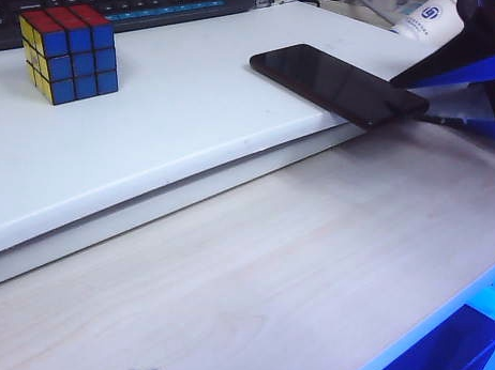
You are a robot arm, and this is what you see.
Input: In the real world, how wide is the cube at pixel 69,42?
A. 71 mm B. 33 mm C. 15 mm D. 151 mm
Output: A
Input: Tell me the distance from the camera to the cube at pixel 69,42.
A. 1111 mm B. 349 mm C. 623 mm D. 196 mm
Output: B
